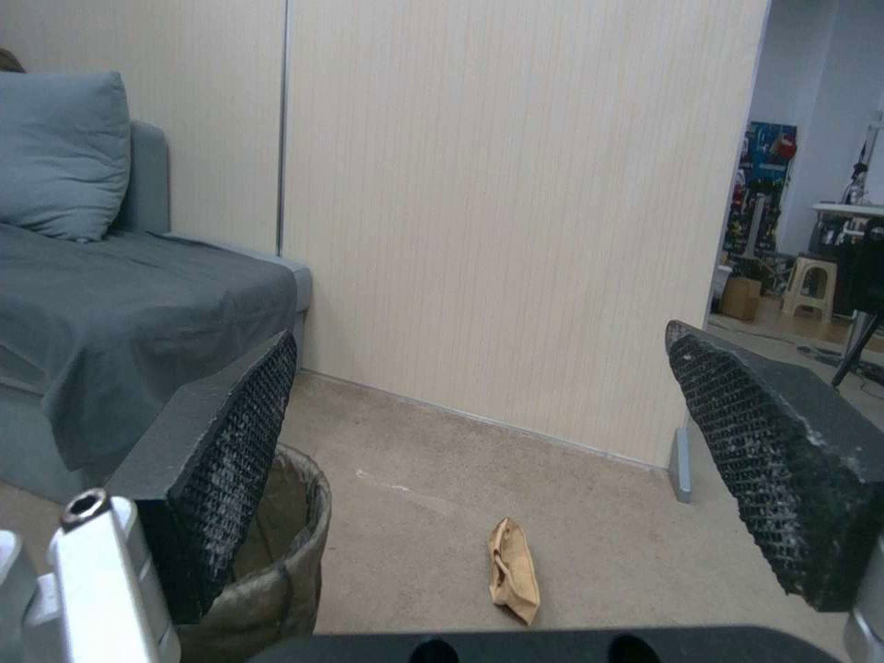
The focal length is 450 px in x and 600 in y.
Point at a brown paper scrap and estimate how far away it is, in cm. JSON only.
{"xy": [515, 569], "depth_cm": 83.2}
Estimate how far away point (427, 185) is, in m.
1.299
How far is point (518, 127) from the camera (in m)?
1.194
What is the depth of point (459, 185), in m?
1.274
